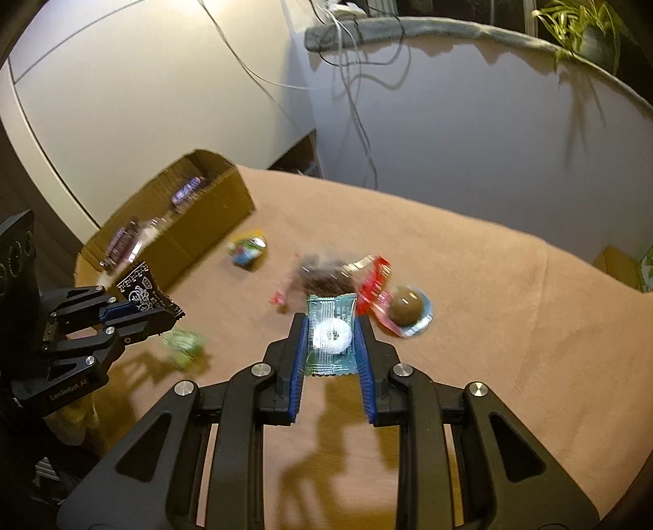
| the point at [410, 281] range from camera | 0.20 m |
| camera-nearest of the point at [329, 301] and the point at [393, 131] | the point at [329, 301] |
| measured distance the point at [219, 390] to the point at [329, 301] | 0.07 m |
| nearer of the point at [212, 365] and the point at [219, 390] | the point at [219, 390] |
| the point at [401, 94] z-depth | 0.47 m |
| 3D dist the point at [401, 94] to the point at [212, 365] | 0.62 m |
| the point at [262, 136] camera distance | 0.55 m |
